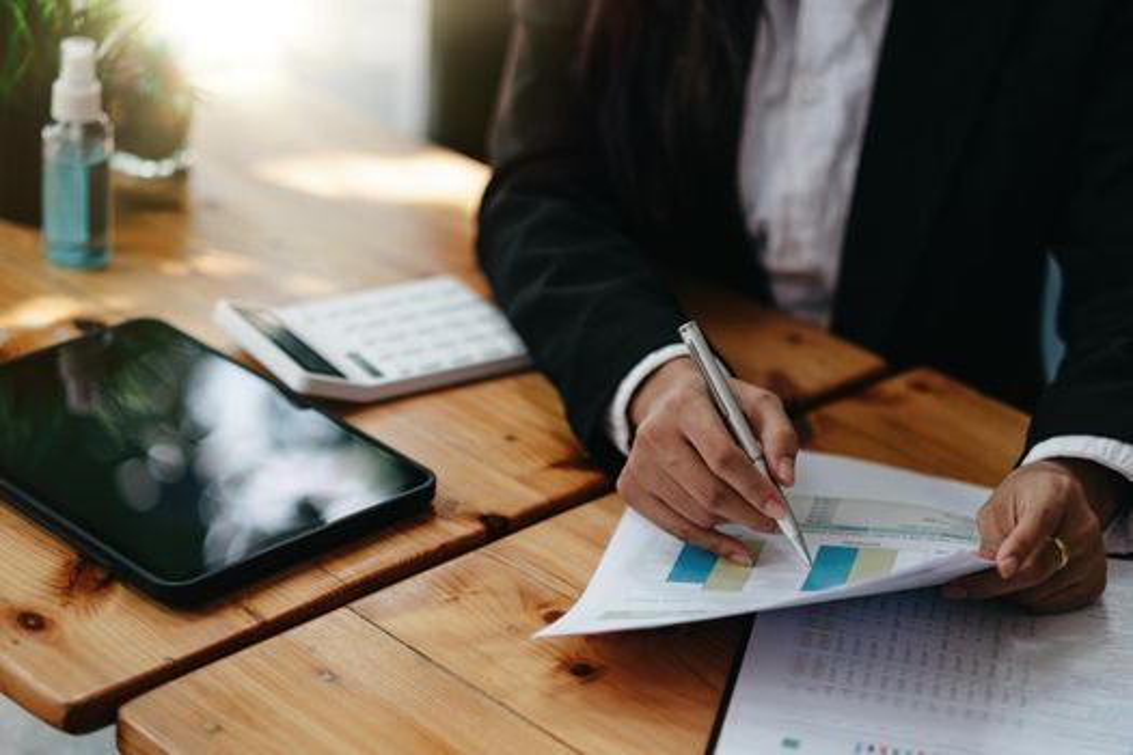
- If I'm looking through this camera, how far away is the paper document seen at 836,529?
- Somewhere near 140.7 cm.
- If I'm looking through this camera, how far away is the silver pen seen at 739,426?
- Somewhere near 140.3 cm.
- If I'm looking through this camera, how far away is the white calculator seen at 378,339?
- Somewhere near 162.1 cm.
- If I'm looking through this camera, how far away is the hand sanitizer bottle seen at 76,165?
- Somewhere near 168.5 cm.
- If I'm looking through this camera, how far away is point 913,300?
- Somewhere near 181.0 cm.
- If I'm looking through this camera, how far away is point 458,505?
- Somewhere near 145.9 cm.
